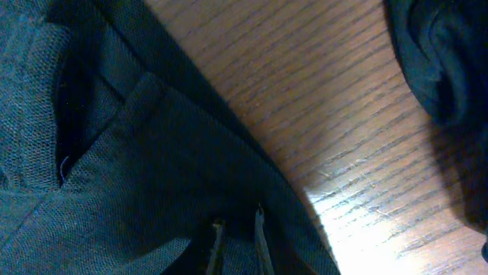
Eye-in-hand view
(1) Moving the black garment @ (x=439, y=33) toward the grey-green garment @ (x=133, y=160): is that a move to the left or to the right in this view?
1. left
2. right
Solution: 1. left
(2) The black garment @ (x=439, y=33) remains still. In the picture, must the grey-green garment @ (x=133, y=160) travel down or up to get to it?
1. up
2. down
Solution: 1. up
